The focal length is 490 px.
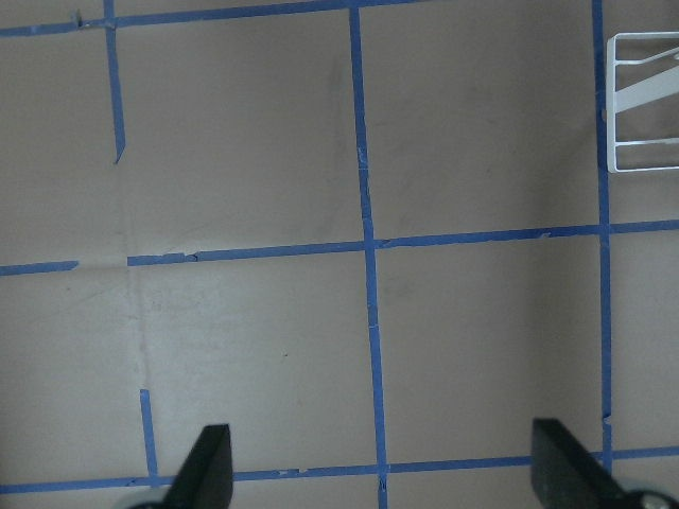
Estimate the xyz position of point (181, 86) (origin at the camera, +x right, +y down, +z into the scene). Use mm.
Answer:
(-159, -168, 492)

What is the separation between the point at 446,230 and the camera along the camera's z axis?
0.501m

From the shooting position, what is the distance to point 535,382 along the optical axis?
513mm

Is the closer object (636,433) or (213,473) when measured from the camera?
(213,473)

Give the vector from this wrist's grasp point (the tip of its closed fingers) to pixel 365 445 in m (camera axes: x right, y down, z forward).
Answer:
(0.013, 0.145, 0.363)

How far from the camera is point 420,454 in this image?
0.523 meters

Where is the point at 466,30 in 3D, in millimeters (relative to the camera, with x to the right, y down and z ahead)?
(122, -220, 482)

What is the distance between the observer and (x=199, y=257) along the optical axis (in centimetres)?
50.9

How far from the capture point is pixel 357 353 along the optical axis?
514 millimetres

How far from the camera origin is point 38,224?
50.8 cm

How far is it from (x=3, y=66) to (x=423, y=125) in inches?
16.82

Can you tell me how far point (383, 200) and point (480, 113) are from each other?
0.128 metres

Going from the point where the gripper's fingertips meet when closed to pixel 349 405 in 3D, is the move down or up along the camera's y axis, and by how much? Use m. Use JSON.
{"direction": "down", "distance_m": 0.102}

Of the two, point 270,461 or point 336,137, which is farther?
point 270,461

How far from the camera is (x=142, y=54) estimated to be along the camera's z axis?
0.490 m

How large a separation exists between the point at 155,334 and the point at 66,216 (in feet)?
0.497

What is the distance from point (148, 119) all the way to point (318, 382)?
32.1cm

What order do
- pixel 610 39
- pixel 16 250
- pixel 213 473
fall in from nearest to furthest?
pixel 213 473
pixel 610 39
pixel 16 250

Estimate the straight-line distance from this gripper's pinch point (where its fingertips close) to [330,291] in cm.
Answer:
35.0

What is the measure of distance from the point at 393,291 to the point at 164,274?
236 mm

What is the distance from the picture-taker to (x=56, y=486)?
0.535 m

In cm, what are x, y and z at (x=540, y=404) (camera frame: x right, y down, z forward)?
(20.8, 15.7, 51.6)

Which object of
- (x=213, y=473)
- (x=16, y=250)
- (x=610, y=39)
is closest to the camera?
(x=213, y=473)

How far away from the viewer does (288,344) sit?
0.515m

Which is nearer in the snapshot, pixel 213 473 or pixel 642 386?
pixel 213 473

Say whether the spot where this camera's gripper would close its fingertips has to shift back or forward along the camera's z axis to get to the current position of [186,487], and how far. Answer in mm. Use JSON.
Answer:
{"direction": "back", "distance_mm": 48}

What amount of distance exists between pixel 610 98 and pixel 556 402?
0.311 meters
